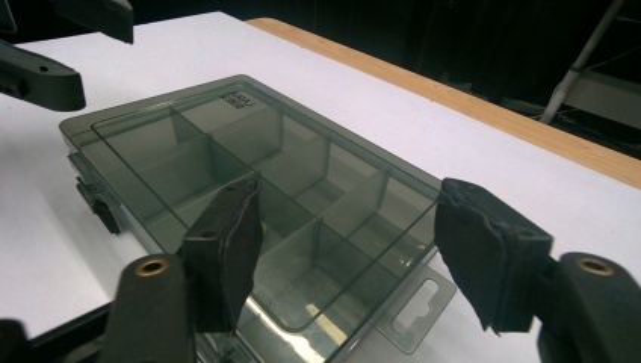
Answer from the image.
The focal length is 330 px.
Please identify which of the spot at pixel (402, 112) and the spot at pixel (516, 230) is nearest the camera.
the spot at pixel (516, 230)
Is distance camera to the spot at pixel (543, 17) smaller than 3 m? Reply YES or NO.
YES
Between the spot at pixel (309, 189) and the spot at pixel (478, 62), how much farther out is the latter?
1.626 m
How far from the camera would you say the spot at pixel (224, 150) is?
0.199 m
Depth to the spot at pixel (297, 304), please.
0.168 m
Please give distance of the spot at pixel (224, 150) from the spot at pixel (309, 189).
0.067 m
